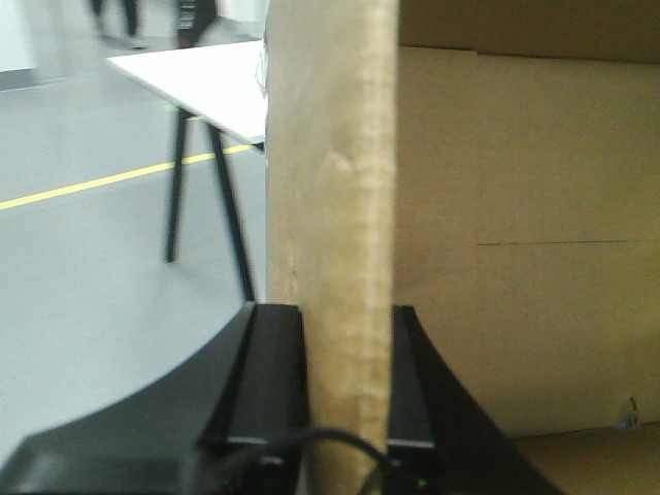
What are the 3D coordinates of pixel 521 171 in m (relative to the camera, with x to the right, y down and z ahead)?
(0.136, -0.035, 0.346)

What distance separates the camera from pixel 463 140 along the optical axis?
0.33 metres

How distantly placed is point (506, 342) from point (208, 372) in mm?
307

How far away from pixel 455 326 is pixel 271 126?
183mm

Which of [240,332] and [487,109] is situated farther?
[487,109]

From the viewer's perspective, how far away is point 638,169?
366mm

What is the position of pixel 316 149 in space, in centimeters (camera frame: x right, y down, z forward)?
(-0.1, -1.5, 9.9)

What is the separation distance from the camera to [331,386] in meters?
0.08

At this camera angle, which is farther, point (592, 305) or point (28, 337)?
point (28, 337)

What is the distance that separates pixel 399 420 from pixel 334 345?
0.01 meters

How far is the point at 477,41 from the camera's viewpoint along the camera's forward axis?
312mm

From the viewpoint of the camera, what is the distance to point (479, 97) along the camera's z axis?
1.098 ft

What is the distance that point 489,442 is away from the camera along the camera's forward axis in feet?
0.23

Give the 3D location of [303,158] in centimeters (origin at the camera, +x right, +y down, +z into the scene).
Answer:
(-0.3, -1.5, 11.4)

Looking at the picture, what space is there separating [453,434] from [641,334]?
365 mm

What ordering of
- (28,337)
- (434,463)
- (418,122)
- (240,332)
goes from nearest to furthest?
1. (434,463)
2. (240,332)
3. (418,122)
4. (28,337)

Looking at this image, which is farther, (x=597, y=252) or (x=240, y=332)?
(x=597, y=252)

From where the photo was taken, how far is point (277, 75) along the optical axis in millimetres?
229

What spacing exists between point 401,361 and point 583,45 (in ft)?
1.02

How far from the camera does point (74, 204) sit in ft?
7.36

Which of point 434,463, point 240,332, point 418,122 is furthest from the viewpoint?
point 418,122

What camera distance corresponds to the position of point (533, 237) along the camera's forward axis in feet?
1.15

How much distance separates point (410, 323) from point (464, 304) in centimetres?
25.8
